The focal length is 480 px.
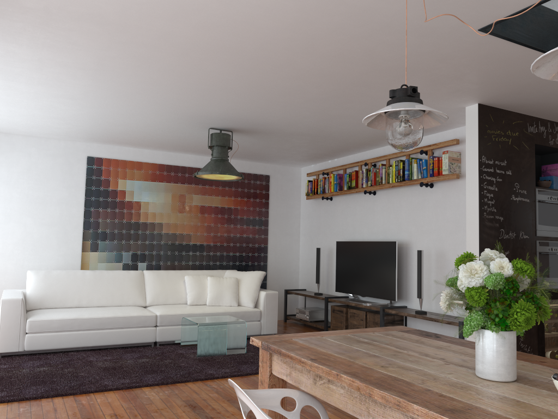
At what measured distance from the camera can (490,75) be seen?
12.1 ft

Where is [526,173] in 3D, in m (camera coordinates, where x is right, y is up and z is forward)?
(2.38, 0.34, 4.63)

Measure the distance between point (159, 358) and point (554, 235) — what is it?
162 inches

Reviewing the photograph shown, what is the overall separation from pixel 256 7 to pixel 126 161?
4.53 meters

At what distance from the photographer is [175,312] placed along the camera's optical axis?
5.55 m

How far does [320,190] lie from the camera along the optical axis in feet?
23.8

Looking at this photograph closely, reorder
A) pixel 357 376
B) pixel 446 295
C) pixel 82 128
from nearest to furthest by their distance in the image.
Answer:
pixel 357 376, pixel 446 295, pixel 82 128

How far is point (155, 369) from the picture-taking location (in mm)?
4448

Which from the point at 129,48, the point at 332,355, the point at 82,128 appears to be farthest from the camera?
the point at 82,128

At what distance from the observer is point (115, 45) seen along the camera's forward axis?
329cm

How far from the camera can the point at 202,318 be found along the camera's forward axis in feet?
17.6

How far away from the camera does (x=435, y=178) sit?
529cm

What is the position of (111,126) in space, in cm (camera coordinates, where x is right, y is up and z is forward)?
(-194, 96, 561)

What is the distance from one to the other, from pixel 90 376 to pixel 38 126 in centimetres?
310

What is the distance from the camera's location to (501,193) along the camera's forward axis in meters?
4.44

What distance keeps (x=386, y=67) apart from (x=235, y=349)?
3249mm

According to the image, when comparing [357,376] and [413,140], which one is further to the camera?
[413,140]

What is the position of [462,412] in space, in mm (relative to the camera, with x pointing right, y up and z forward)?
(492, -544, 1296)

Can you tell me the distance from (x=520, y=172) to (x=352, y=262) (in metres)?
2.50

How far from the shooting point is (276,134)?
5.77 metres

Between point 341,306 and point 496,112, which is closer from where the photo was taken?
point 496,112

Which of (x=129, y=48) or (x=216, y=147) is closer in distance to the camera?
(x=129, y=48)

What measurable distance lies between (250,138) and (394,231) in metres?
2.14
